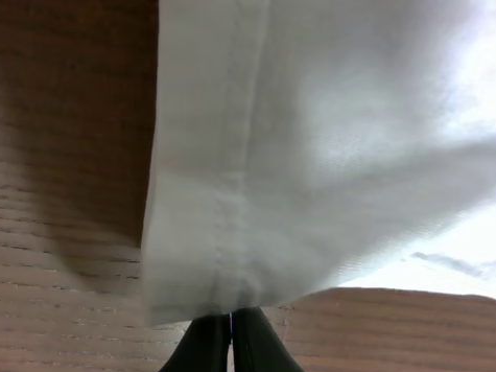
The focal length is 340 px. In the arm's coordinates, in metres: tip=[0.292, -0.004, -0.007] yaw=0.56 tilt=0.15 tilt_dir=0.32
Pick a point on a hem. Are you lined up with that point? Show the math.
Hem: pixel (208, 210)
Spot straight below the gripper: (224, 297)
Offset right in the image ≈ -0.005 m
Offset up in the image ≈ 0.030 m
Image right, in the arm's axes = (cos(yaw), sin(yaw)) = (cos(0.56), sin(0.56)) = (0.847, 0.531)
Image up, in the arm's axes = (-sin(yaw), cos(yaw)) = (-0.531, 0.847)
Move = offset right × image right + offset up × image up = -0.005 × (0.847, 0.531) + 0.030 × (-0.531, 0.847) = (-0.020, 0.023) m
Goal = tip + move = (0.292, -0.004) + (-0.020, 0.023) = (0.272, 0.019) m
Distance to move = √((-0.020)² + 0.023²) = 0.030 m
Lined up (within 0.02 m)? 0.030 ≥ 0.02, so no
